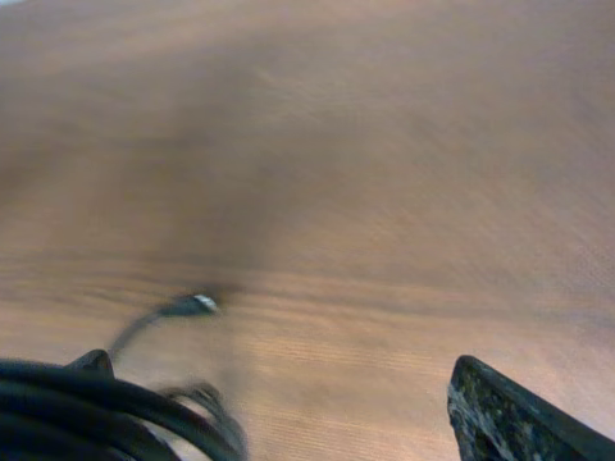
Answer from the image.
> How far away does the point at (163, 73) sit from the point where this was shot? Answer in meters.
0.432 m.
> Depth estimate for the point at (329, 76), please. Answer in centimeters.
37.1 cm.
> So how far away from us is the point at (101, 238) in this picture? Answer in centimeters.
38.4 cm.
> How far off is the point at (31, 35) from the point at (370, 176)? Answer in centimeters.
50.5 cm.
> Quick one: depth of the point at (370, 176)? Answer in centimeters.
33.1 cm.
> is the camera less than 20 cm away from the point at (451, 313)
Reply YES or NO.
NO.
